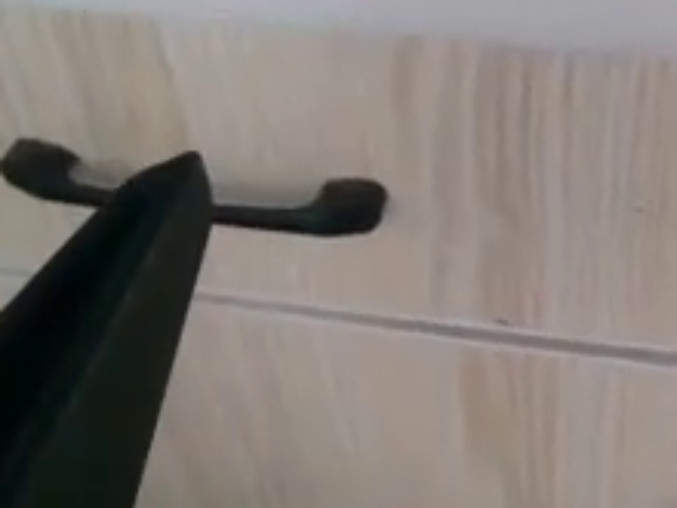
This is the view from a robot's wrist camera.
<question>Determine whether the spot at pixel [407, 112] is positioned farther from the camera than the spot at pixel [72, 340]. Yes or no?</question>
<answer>Yes.</answer>
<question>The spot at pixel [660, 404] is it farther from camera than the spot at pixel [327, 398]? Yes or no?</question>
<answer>No.</answer>
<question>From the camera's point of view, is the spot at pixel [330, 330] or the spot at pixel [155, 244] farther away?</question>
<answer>The spot at pixel [330, 330] lies farther out.</answer>
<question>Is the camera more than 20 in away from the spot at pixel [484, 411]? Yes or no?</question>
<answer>No.</answer>
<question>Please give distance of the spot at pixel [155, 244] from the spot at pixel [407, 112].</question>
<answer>approx 8.7 in</answer>
